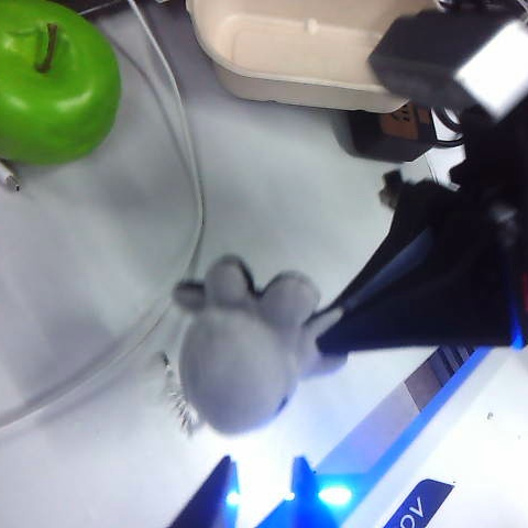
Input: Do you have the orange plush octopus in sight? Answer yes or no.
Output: no
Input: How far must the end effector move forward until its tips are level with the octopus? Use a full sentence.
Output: Only counting the approach direction, the octopus is forward of the fingertip plane by 87 mm.
